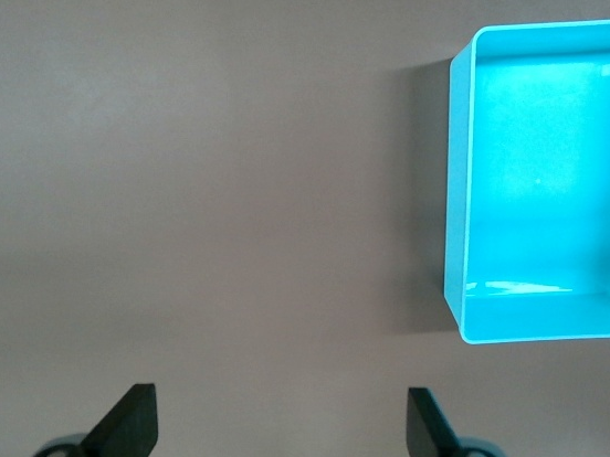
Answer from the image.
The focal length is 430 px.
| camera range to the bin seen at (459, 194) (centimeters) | 41 |
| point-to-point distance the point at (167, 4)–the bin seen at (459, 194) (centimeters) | 34 |
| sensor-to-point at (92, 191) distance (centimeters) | 47 |
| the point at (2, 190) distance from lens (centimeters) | 48 |
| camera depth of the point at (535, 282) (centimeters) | 48 |
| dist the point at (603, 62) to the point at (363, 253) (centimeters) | 31 |
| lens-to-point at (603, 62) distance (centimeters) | 43 |
